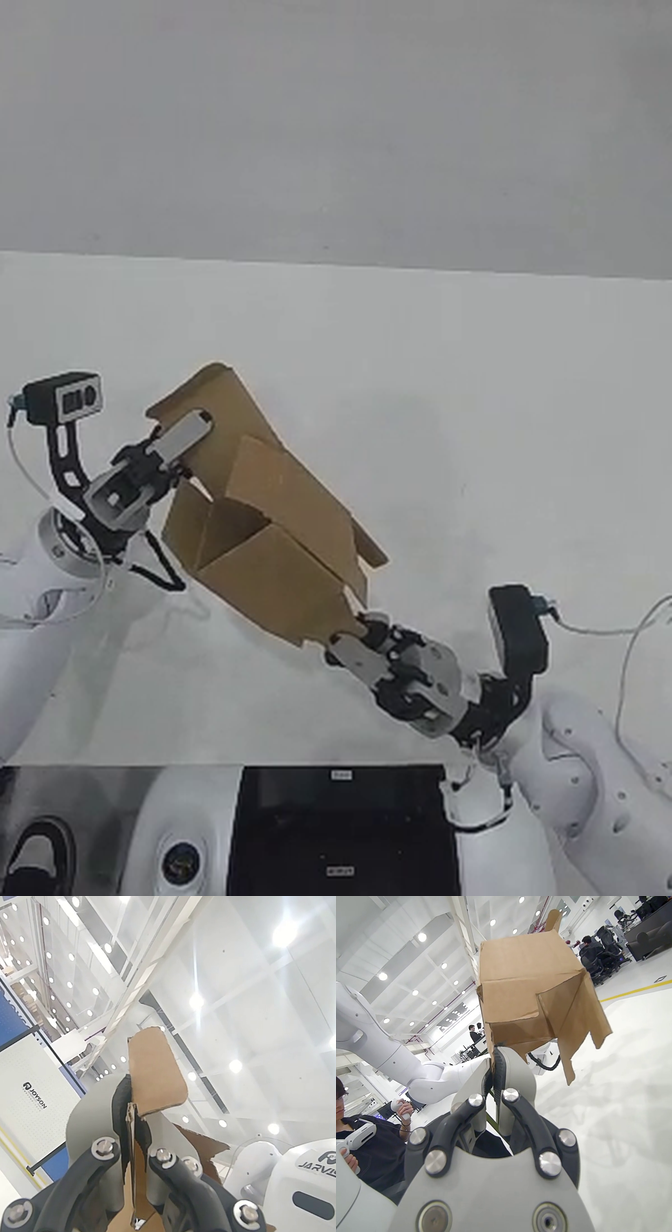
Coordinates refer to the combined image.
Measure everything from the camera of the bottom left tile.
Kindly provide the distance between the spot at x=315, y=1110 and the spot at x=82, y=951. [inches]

about 234.5 inches

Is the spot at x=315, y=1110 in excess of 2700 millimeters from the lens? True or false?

true

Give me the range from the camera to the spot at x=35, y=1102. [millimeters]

about 2719 millimeters

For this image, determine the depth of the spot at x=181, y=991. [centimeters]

about 519.5 centimeters

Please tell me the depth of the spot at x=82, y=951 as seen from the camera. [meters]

about 5.496 meters

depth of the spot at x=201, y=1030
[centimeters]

about 543.9 centimeters

